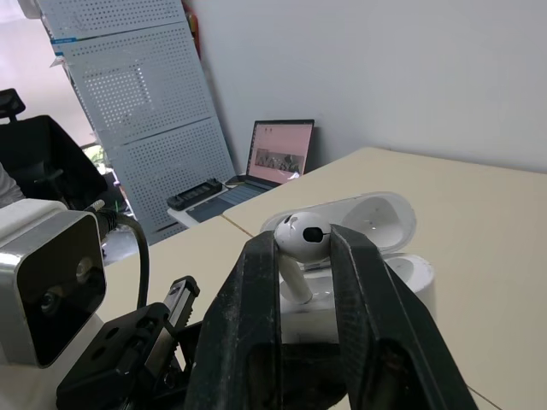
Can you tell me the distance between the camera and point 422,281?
0.330ft

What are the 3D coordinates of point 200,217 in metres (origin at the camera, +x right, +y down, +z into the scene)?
(-0.226, 0.033, 1.020)

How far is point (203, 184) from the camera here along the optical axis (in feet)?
4.035

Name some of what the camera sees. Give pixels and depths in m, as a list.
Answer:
- earbud (297, 232): 0.095 m

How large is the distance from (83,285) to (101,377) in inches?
1.24

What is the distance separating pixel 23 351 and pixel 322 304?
0.295ft

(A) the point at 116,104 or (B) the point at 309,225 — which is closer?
(B) the point at 309,225

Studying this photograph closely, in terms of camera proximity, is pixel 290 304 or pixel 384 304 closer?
pixel 384 304

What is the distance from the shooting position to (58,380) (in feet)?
0.380

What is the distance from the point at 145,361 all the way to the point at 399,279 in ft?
0.335

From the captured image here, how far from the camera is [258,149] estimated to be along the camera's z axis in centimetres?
114.8

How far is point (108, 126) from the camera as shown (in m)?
1.284

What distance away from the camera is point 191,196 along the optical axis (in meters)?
1.163

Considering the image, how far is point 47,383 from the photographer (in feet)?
0.368

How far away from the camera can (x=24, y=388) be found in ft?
0.341

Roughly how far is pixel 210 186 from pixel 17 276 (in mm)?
1133

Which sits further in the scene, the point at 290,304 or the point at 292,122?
the point at 292,122

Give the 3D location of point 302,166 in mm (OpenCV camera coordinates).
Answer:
(80, -113, 959)
